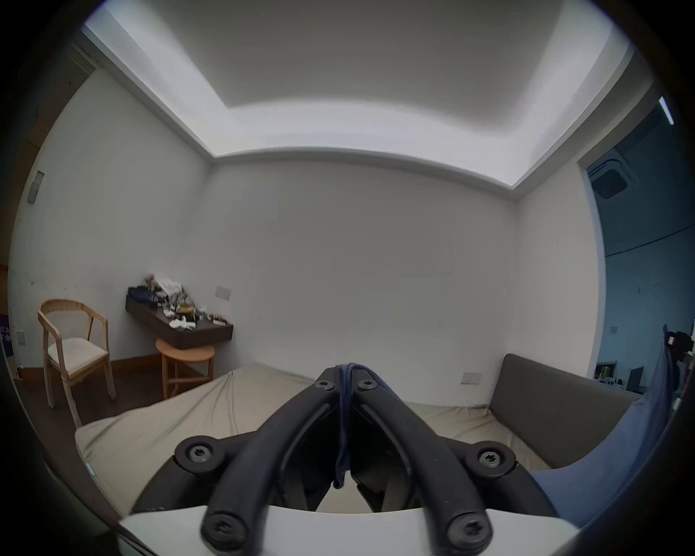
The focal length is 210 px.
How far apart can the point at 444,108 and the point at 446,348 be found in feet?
5.94

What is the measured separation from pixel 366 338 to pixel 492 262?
1176mm

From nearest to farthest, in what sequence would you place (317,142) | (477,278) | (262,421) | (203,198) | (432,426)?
(262,421) < (432,426) < (477,278) < (317,142) < (203,198)

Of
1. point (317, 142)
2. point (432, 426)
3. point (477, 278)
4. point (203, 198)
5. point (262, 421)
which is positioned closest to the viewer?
point (262, 421)

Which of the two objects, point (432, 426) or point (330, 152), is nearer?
point (432, 426)

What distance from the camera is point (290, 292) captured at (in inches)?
61.34

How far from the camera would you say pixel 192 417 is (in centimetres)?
61.2

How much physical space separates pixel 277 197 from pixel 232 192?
565mm

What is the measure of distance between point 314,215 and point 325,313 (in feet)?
2.59

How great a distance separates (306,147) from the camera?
1.55 meters

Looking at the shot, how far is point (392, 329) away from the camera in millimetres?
1438

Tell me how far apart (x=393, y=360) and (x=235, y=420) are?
1.10 m

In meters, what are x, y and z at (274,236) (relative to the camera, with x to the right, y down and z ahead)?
(-0.611, -0.353, 1.633)

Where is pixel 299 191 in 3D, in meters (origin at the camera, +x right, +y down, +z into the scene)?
(-0.426, -0.764, 1.665)

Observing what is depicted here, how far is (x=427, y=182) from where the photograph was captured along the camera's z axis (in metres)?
1.55

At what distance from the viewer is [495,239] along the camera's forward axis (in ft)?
4.68

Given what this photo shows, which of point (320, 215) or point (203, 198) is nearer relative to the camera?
point (320, 215)

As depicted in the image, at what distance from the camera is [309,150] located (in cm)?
156.6

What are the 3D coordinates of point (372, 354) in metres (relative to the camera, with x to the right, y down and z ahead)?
(0.180, 0.553, 1.431)

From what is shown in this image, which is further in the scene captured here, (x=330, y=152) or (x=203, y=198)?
(x=203, y=198)

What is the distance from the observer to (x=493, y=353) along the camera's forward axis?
1315 millimetres

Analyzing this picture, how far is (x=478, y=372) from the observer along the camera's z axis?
1313mm

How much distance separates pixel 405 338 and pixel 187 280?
2.13 metres
